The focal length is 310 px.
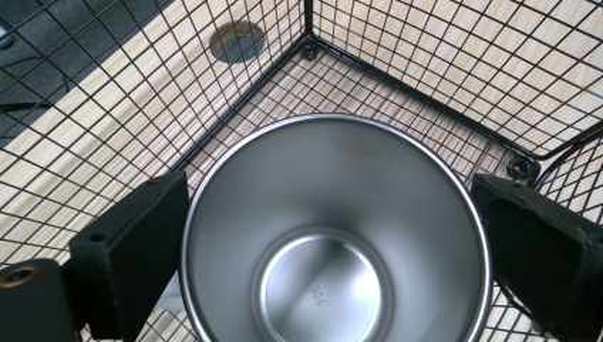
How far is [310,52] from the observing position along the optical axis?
25.8cm

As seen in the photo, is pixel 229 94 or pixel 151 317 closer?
pixel 151 317

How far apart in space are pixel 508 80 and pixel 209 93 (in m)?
0.238

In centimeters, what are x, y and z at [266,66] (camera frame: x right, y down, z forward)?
(-2.9, -8.8, 25.8)

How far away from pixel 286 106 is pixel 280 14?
101 mm

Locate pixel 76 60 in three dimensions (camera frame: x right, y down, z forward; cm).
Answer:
(-78.5, -38.5, 106.5)

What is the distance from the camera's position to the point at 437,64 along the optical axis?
0.252m

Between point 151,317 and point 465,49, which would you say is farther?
point 465,49

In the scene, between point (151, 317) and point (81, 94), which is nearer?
point (151, 317)

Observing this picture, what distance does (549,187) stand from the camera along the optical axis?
0.200m

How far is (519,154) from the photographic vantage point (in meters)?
0.211

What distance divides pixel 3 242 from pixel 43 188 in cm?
4.1

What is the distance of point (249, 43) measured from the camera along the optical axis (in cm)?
27.0

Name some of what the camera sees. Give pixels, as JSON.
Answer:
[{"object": "steel cup", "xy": [334, 241]}]

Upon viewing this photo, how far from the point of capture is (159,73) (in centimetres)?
26.1

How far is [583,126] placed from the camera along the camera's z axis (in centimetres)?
22.6

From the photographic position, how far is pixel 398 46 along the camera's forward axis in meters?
0.262

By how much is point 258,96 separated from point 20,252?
0.196 metres
